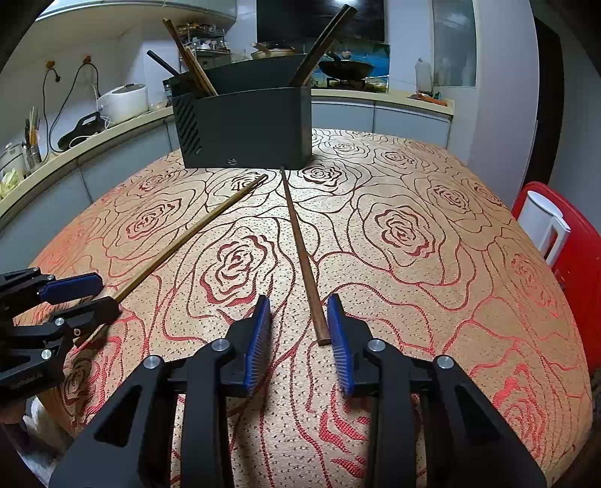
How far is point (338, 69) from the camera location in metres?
0.945

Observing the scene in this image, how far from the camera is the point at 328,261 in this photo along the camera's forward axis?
162 mm

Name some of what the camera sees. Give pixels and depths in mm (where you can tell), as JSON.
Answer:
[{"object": "black utensil holder", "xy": [248, 128], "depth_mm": 277}, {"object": "rice cooker", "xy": [122, 101]}, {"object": "white kettle", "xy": [544, 222]}, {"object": "dark brown chopstick", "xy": [301, 248], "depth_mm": 172}, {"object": "red seat", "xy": [578, 270]}, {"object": "kitchen counter", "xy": [94, 146]}]

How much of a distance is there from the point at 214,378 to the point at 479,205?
13.05 inches

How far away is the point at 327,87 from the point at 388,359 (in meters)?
1.353

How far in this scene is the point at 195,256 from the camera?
0.553ft

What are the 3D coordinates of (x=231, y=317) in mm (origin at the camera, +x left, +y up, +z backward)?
(39, -41, -127)

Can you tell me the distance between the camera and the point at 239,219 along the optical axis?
20.7cm

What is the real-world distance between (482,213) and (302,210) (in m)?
0.224

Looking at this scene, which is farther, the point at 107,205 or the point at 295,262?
the point at 107,205

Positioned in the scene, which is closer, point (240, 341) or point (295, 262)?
point (240, 341)

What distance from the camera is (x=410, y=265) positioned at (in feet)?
0.511

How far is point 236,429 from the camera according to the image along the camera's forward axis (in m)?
0.077

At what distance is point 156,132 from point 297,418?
1001 millimetres

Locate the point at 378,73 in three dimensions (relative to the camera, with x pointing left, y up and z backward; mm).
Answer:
(-534, 1160, -1165)

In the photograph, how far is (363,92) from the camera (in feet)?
2.863

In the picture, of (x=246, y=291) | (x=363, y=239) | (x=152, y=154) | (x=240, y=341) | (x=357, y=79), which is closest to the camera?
(x=240, y=341)

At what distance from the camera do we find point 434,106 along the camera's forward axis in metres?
0.788
